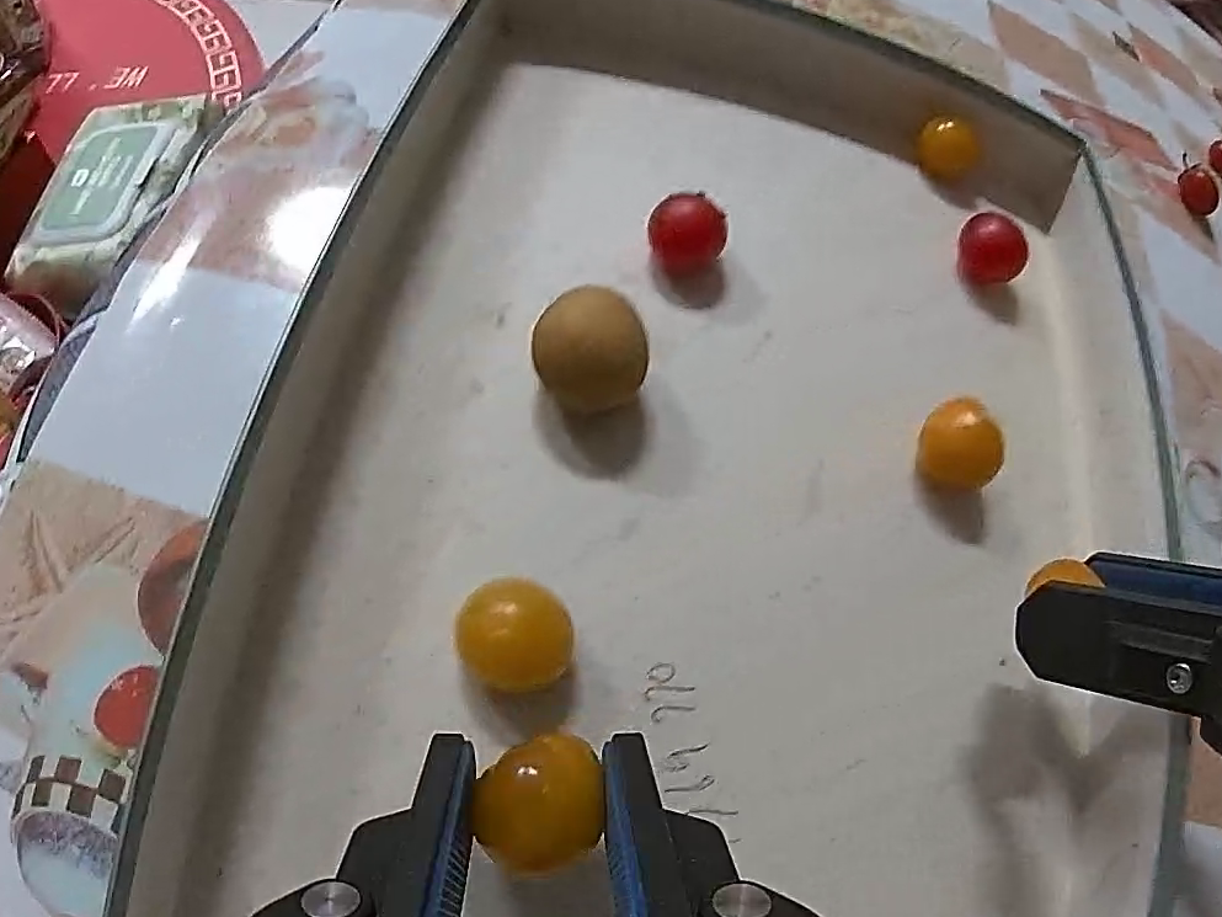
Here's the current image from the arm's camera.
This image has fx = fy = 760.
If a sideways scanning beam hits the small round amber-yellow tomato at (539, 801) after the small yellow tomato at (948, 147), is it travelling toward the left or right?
left
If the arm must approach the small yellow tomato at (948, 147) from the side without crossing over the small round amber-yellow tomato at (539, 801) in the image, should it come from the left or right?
right
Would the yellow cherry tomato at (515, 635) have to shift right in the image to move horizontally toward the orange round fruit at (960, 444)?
yes
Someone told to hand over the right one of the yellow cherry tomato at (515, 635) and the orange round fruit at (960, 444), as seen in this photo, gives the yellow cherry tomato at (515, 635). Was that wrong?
yes
